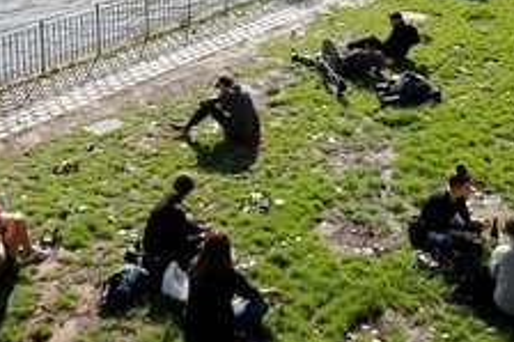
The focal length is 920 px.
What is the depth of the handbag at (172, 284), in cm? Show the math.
Opposite edges: (174, 261), (174, 300)
Physical size ≈ 32.3 cm
Size in pixels = 300 − 261 = 39 px
Depth = focal length × physical size ÷ size in pixels = 920 × 32.3 ÷ 39 = 761.9 cm
